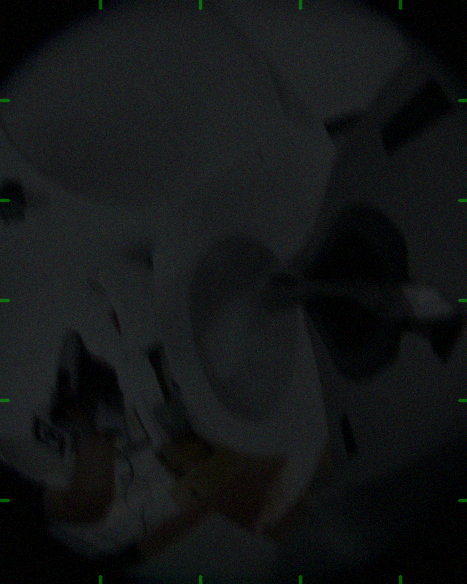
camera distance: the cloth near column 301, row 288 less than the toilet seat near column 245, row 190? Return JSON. {"estimate": true}
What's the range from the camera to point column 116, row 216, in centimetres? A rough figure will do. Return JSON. {"estimate_cm": 62}
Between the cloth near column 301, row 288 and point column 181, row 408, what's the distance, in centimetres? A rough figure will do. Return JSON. {"estimate_cm": 187}
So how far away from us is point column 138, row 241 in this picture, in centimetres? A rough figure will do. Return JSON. {"estimate_cm": 95}
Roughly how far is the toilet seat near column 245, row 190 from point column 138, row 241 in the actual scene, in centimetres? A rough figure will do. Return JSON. {"estimate_cm": 115}
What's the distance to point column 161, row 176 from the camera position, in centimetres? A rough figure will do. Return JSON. {"estimate_cm": 19}
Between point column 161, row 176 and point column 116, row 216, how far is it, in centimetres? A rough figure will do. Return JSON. {"estimate_cm": 74}
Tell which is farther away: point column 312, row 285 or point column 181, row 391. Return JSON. {"estimate": "point column 181, row 391"}
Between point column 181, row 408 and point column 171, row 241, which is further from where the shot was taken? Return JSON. {"estimate": "point column 181, row 408"}
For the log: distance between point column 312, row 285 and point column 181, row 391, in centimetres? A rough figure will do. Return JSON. {"estimate_cm": 165}
